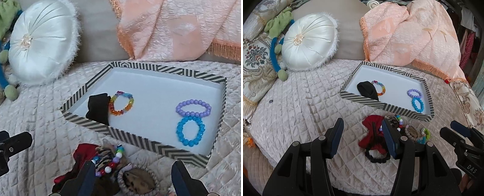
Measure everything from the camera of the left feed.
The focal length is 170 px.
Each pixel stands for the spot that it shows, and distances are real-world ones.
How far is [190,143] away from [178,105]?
3.88 inches

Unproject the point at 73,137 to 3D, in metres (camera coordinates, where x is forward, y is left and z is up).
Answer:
(0.339, 0.100, -0.082)

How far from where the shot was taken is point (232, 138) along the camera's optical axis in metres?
0.244

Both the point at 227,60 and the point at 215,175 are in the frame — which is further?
the point at 227,60

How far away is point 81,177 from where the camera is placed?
89 millimetres

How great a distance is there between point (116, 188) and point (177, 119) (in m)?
0.175

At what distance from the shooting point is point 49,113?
1.442 feet

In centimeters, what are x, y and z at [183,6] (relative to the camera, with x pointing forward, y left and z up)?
(42.5, -18.2, 28.3)

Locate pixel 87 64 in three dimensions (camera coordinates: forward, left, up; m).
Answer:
(0.680, 0.138, 0.142)

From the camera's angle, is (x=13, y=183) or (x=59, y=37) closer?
(x=13, y=183)

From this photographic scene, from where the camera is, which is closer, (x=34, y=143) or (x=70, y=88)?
(x=34, y=143)

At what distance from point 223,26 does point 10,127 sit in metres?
0.707

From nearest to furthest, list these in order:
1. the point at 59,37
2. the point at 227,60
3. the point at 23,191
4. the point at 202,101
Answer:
the point at 23,191 < the point at 202,101 < the point at 227,60 < the point at 59,37

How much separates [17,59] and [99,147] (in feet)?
1.903

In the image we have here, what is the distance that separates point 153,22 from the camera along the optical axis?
0.474 metres

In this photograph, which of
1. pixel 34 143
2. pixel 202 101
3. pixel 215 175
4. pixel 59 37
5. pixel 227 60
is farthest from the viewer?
pixel 59 37

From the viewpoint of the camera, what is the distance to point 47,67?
563 millimetres

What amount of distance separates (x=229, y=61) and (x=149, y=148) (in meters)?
0.401

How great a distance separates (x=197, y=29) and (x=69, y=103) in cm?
40.8

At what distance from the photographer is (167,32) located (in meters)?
0.489

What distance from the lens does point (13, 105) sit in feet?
1.846

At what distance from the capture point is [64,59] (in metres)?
0.565

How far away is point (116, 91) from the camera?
1.422ft
